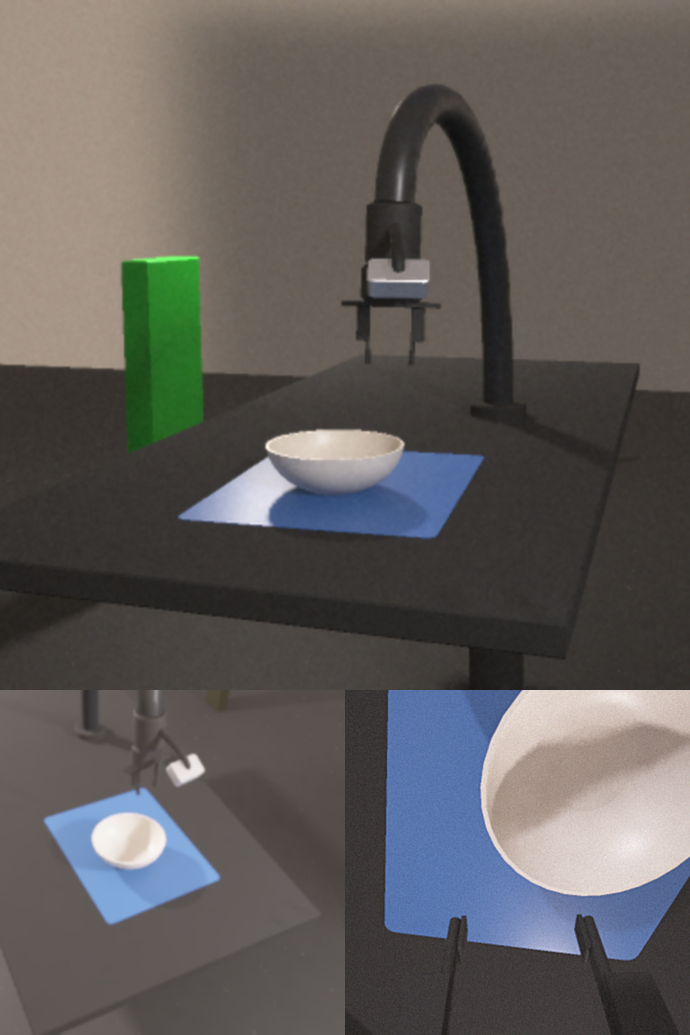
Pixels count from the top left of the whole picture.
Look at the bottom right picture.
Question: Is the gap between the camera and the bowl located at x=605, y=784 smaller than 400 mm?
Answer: Yes.

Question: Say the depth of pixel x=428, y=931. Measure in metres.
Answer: 0.320 m.

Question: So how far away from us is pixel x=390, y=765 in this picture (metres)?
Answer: 0.227 m.

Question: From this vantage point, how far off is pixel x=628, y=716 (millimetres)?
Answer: 220 mm.

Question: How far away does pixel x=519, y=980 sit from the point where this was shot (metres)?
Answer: 0.375 m.

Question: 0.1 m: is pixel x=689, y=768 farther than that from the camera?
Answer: Yes.

